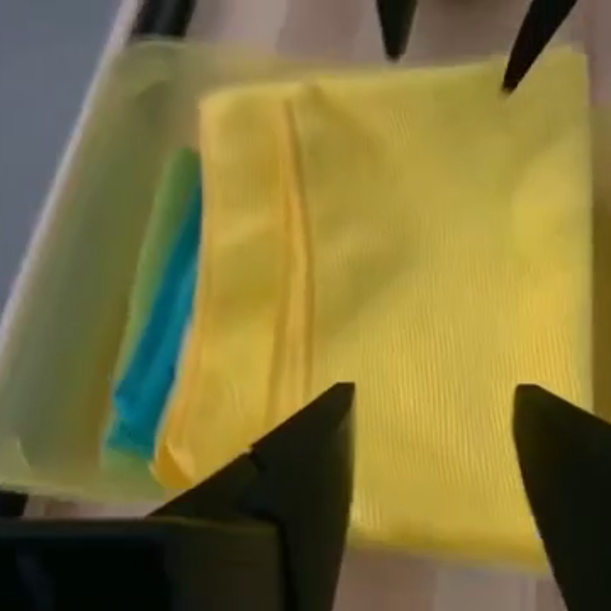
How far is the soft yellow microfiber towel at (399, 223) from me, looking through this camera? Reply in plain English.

21.5 cm.

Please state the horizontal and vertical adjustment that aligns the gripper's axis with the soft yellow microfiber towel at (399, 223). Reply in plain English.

That's 0.5 cm left and 1.4 cm up.

